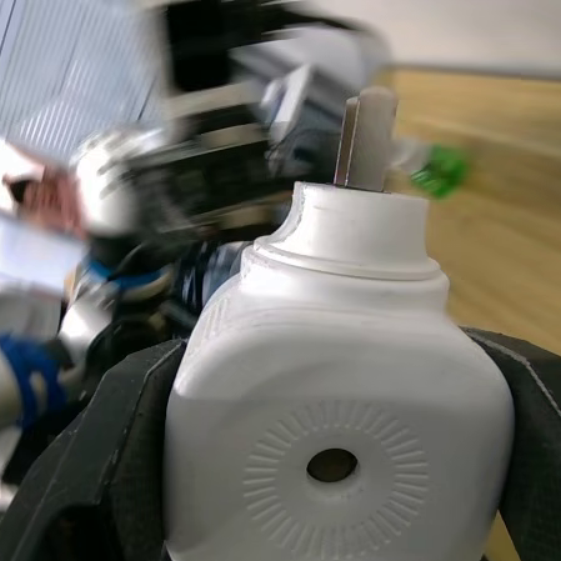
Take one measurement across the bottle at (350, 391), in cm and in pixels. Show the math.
True size ~ 5.2 cm
Endpoints: (173, 391), (507, 391)
Apparent size = 507 - 173 = 334 px
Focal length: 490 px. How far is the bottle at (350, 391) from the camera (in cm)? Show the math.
Depth = focal length * true size / apparent size = 490 * 5.2 / 334 = 7.6 cm
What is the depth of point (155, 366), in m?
0.082
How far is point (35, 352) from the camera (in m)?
0.350
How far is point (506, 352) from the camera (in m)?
0.083
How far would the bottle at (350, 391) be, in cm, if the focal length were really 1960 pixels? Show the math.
Depth = focal length * true size / apparent size = 1960 * 5.2 / 334 = 30.5 cm
